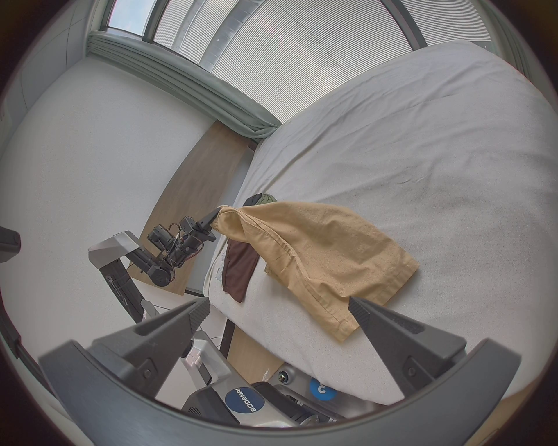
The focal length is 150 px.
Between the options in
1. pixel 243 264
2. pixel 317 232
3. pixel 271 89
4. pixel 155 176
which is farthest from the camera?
pixel 271 89

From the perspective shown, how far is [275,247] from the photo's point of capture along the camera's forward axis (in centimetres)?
34.7

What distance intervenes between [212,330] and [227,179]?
123.6cm

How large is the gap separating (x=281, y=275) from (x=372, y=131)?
1.781 feet

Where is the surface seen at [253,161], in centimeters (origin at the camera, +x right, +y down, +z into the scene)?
(-22.6, -54.3, 125.1)

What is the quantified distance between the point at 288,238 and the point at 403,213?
0.269 m

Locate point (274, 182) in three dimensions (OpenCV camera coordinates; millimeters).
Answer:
(-22, -209, 759)

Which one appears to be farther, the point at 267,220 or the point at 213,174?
the point at 213,174

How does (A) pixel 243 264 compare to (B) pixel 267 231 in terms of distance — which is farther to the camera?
(A) pixel 243 264

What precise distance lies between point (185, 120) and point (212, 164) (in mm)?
512

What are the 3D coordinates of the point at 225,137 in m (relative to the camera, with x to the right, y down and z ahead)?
(-0.489, -0.786, 1.221)

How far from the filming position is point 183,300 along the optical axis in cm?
85.5

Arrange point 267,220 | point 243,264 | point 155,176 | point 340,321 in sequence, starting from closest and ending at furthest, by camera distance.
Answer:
point 340,321
point 267,220
point 243,264
point 155,176

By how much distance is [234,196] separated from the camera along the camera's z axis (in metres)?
1.220

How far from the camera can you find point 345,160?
1.501 ft

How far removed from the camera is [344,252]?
0.296 meters

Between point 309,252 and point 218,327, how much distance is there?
1.158m

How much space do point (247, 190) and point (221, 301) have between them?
693mm

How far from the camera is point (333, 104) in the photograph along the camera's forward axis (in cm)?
70.9

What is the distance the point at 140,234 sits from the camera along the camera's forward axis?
74.1cm

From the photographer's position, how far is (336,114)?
63.3 centimetres

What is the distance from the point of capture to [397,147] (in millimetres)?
322
